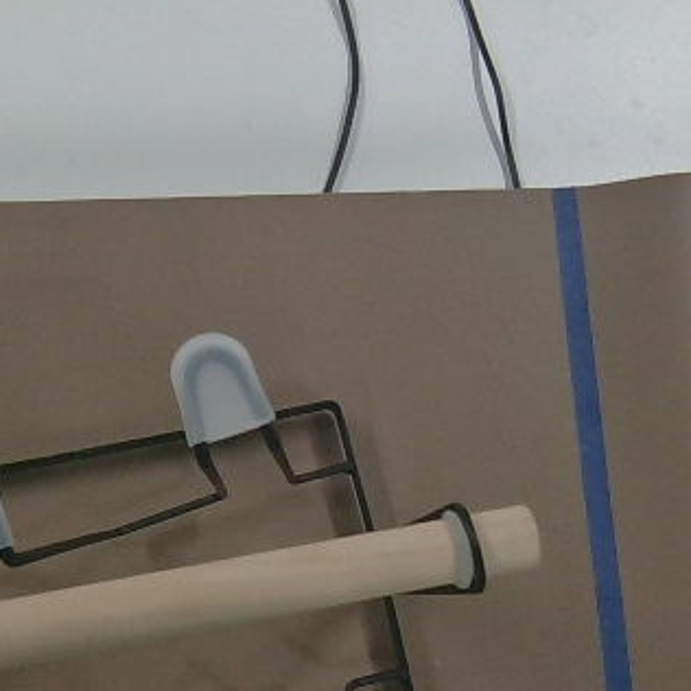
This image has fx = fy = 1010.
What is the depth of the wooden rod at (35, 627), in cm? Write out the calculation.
True size ≈ 1.3 cm
Edges: (30, 595), (42, 661)
Size in the image = √((42 − 30)² + (661 − 595)²) = 67 px
Distance from the camera = focal length × true size / size in the image = 1010 × 1.3 / 67 = 19.6 cm
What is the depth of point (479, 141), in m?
0.528
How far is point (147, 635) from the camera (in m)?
0.204
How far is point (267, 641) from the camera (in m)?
0.377
